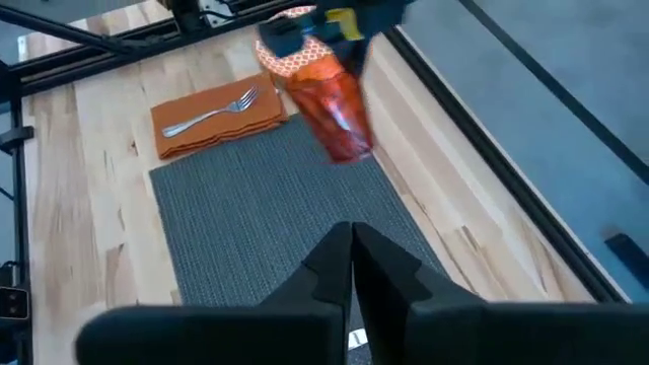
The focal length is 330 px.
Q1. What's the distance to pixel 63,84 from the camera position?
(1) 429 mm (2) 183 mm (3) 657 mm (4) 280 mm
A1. 3

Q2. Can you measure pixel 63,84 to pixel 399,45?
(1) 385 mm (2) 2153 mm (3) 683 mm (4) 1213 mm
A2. 3

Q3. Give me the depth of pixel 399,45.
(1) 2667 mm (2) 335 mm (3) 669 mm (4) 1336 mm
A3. 3

